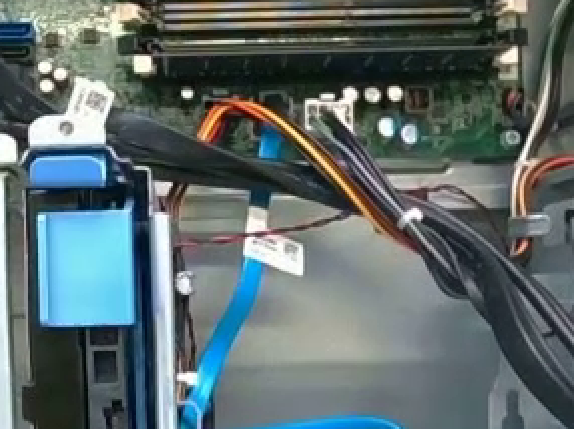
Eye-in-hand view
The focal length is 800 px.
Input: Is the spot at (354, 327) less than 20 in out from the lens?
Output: Yes.
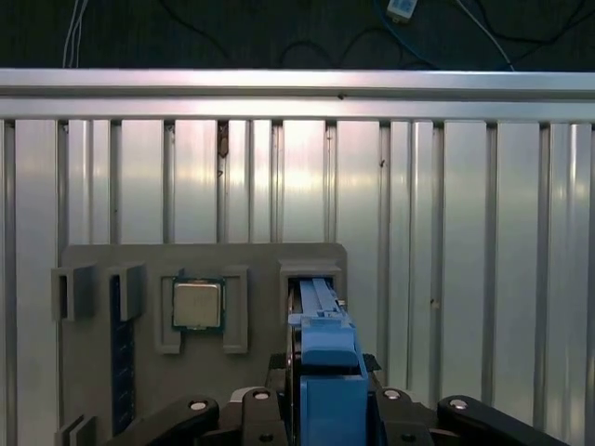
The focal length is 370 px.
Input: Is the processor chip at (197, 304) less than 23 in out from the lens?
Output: Yes.
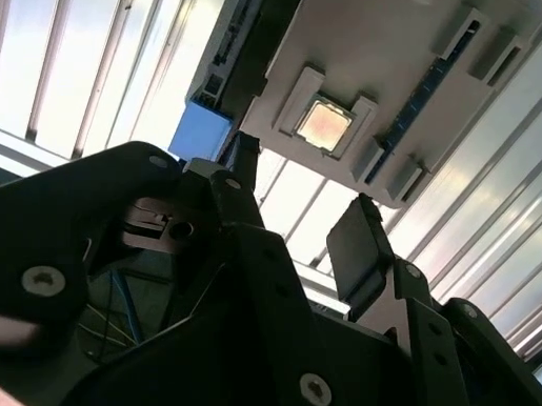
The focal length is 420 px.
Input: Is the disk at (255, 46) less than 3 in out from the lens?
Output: No.
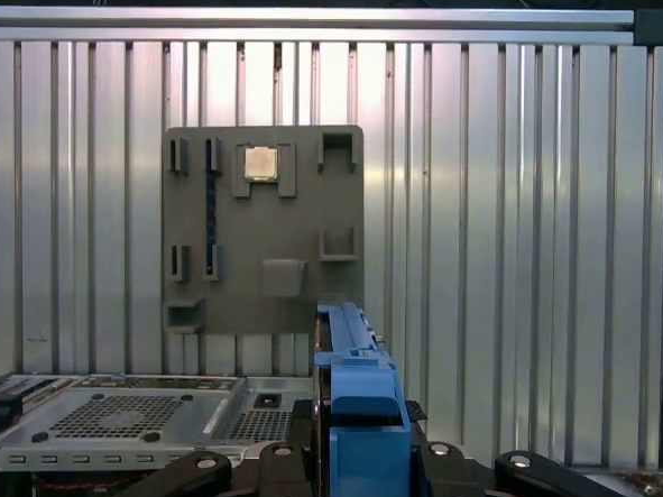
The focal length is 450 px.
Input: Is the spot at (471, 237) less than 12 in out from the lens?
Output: No.
